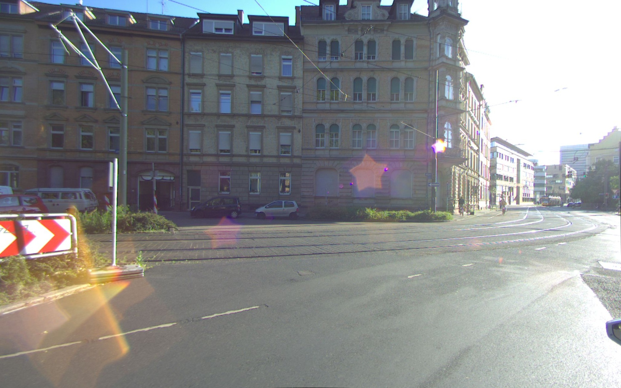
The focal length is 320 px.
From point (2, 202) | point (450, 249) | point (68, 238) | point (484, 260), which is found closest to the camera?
point (68, 238)

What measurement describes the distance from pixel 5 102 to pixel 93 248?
31287 mm

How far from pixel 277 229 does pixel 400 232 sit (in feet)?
16.3

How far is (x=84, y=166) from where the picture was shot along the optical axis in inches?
1101

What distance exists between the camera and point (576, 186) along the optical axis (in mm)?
78488

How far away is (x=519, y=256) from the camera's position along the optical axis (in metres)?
7.99

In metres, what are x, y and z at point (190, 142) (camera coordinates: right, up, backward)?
(-11.22, 4.76, -29.23)

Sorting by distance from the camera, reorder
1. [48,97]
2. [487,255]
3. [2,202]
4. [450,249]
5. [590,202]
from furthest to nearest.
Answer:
1. [590,202]
2. [48,97]
3. [2,202]
4. [450,249]
5. [487,255]

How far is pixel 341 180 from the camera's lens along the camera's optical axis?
97.0 ft

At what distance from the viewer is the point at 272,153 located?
29632mm

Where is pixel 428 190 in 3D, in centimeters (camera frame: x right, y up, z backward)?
(1058, 51, -2918)

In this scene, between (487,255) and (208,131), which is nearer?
(487,255)

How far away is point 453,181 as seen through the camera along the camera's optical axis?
3256cm

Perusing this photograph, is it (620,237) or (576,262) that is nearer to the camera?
(576,262)

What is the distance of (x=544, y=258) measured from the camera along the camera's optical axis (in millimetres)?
7891

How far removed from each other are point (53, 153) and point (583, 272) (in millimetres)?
34965

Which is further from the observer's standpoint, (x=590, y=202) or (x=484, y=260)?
(x=590, y=202)

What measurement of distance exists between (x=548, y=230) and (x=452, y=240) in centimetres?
728

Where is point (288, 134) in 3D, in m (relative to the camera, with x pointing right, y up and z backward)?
(-2.22, 5.50, -29.73)

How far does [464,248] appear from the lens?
8.86m

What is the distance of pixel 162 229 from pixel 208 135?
1942 cm

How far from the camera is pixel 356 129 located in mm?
29992

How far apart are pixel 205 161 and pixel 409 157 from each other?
1880cm
